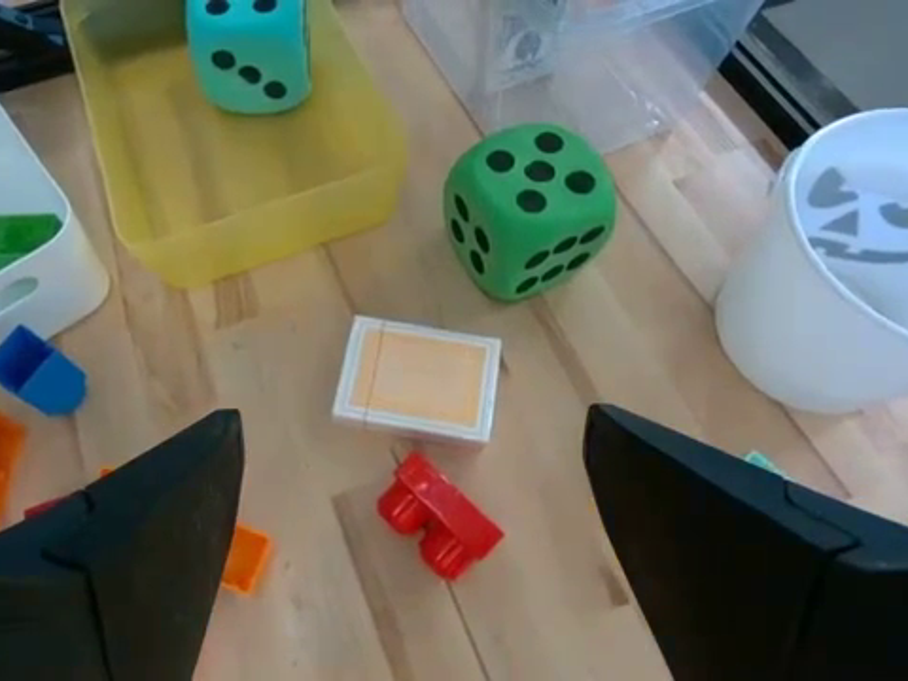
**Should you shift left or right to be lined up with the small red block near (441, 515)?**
To center on the small red block near (441, 515), the arm must translate right.

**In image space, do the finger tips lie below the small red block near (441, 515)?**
No.

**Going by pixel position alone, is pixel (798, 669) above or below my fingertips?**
Pixel (798, 669) appears below the fingertips in the 2D image.

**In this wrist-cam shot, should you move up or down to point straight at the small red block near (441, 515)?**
For pointing at the small red block near (441, 515), the required shift in the wrist image is down.

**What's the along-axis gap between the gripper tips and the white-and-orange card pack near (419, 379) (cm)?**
Looking down the gripper's axis, the fingertips are behind the white-and-orange card pack near (419, 379) by 23.6 centimeters.

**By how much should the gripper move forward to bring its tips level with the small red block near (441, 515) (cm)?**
To be level with the small red block near (441, 515), the gripper must still advance 17.0 centimeters.

